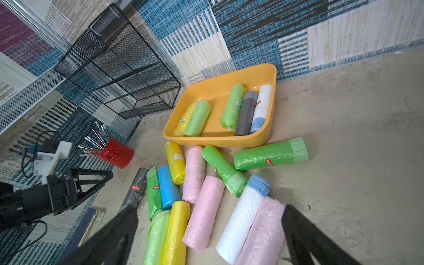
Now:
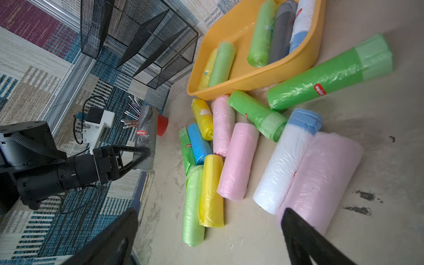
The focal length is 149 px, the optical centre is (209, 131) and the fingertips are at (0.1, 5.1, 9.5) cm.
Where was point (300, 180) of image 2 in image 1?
[254, 235]
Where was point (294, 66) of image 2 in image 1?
[254, 140]
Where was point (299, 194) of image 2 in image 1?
[253, 246]
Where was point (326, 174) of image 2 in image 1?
[271, 231]
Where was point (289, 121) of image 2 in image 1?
[249, 183]
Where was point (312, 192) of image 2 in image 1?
[262, 246]
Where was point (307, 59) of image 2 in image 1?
[263, 138]
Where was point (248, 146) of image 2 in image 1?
[215, 198]
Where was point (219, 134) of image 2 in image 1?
[190, 182]
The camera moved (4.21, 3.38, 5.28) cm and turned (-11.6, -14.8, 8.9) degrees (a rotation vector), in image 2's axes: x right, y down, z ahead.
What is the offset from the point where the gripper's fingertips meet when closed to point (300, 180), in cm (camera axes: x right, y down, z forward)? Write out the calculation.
In image 1: (254, 235)
Lens distortion: small, but non-square pixels can throw off triangulation
Depth by eye ≈ 18.8 cm
Right of the camera ≈ 11.6 cm
Down from the camera ≈ 5.8 cm
Offset = (right, down, depth) - fingertips = (11.6, 5.8, 18.8) - (0.1, 5.1, 9.5) = (11.5, 0.7, 9.3) cm
If I closed now, would that point be between the fingertips? no
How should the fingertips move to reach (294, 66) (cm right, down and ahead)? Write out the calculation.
In image 1: (254, 140)
Lens distortion: small, but non-square pixels can throw off triangulation
Depth by eye ≈ 24.5 cm
Right of the camera ≈ 14.1 cm
Down from the camera ≈ -10.0 cm
Offset = (right, down, depth) - fingertips = (14.1, -10.0, 24.5) - (0.1, 5.1, 9.5) = (14.0, -15.1, 15.0) cm
If I closed now, would that point be between the fingertips? no
